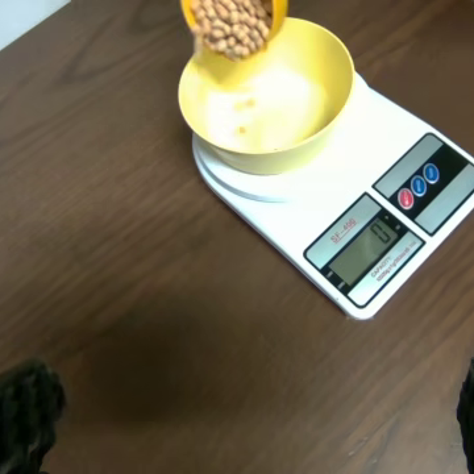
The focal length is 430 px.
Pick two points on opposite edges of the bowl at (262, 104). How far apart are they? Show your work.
Real size ≈ 11.4 cm
Edges: (194, 130), (353, 69)
Size in the image = √((353 - 194)² + (130 - 69)²) = 170 px
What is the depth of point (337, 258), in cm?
29.2
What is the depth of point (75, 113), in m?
0.407
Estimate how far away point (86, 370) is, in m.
0.296
